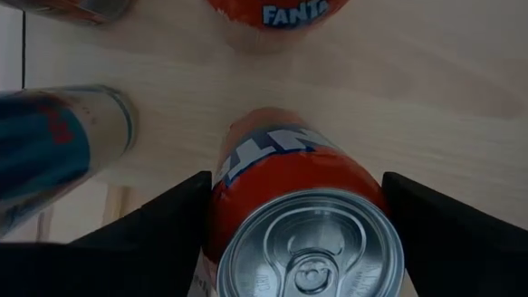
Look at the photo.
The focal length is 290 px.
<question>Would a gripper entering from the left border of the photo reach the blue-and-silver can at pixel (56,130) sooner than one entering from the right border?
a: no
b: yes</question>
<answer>b: yes</answer>
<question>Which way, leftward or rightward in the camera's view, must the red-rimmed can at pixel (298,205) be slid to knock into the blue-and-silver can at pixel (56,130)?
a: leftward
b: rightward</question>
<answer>a: leftward</answer>
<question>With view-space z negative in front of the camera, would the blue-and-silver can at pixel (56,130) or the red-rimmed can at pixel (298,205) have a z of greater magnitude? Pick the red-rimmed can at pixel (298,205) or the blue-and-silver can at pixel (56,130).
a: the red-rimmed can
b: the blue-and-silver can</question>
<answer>b: the blue-and-silver can</answer>
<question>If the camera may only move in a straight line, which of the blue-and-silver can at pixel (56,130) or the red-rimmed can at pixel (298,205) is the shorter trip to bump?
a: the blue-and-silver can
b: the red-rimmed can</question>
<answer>b: the red-rimmed can</answer>
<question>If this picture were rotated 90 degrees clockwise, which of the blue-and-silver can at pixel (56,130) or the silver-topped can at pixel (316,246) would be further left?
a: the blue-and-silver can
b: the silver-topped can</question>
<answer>b: the silver-topped can</answer>
